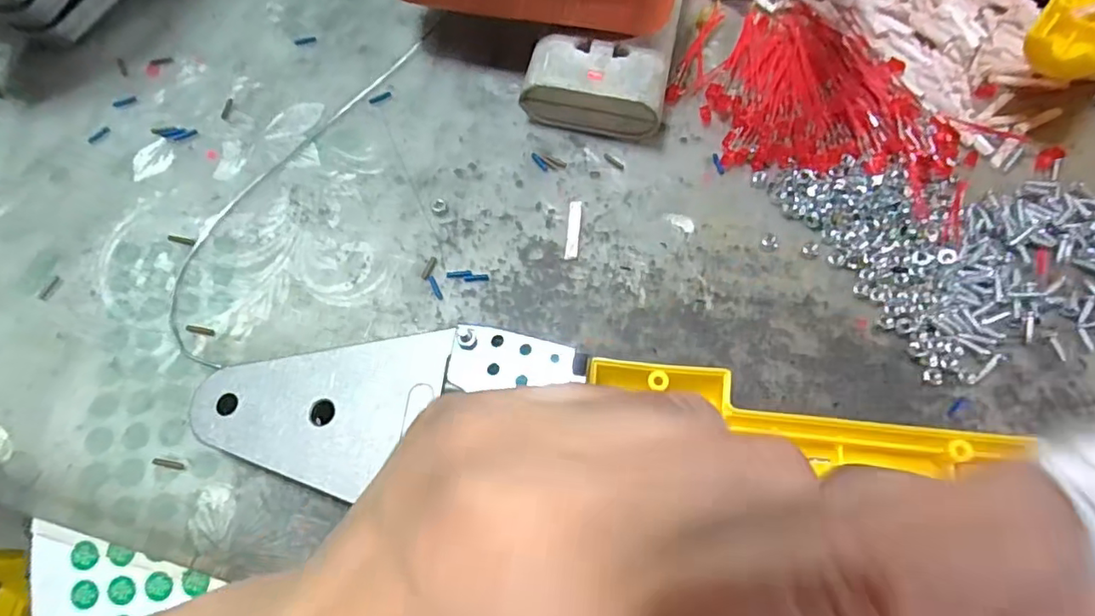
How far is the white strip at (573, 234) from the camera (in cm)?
24.7
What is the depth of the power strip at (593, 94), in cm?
25.9
